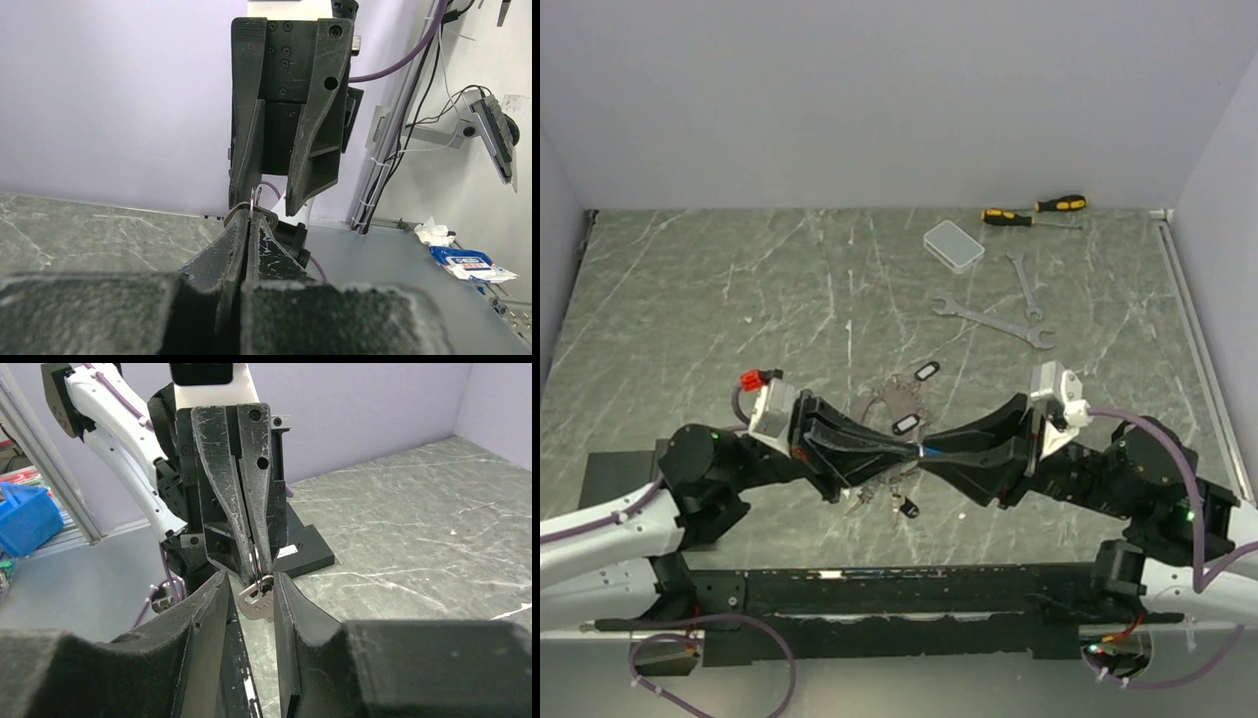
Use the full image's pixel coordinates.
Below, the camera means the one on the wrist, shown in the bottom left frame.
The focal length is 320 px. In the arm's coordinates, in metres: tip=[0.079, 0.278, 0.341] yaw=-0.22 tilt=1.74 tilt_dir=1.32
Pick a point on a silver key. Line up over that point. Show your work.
Silver key: at (255, 602)
Spot straight below the gripper: (255, 592)
Offset right in the image ~ -0.001 m
Offset up in the image ~ -0.001 m
Image right, in the arm's axes = (cos(yaw), sin(yaw)) = (cos(-0.22), sin(-0.22)) = (0.976, -0.218)
Image up, in the arm's axes = (-sin(yaw), cos(yaw)) = (0.218, 0.976)
Move = offset right * image right + offset up * image up = -0.001 * (0.976, -0.218) + (-0.001) * (0.218, 0.976) = (-0.001, -0.001) m
Goal = tip + move = (0.079, 0.278) + (-0.001, -0.001) = (0.078, 0.277) m
Distance to move = sqrt((-0.001)**2 + (-0.001)**2) = 0.001 m
Lined up already (within 0.02 m)? 0.001 < 0.02, so yes
